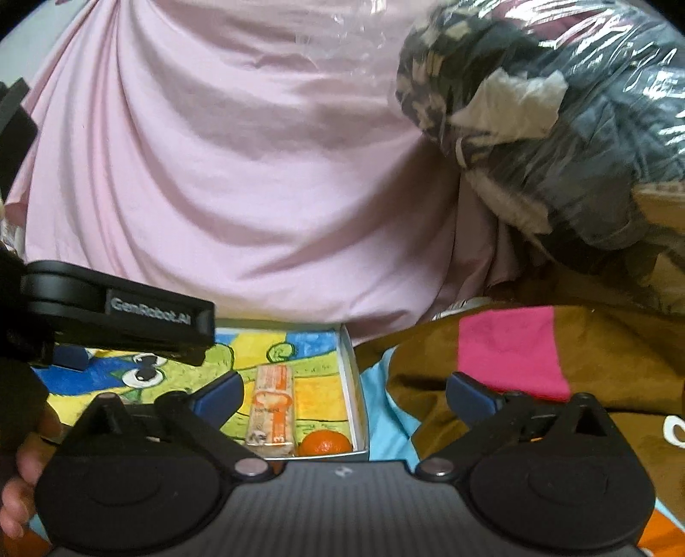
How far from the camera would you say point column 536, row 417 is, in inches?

It's roughly 2.9 in from the lens.

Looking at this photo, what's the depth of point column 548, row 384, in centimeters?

I'd say 20.2 cm.

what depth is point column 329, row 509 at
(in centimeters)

It's about 4.4 cm away.

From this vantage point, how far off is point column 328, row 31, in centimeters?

Roughly 39.1 cm.

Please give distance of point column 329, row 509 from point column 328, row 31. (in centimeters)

59.3 cm or so.

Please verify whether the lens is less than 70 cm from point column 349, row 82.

yep

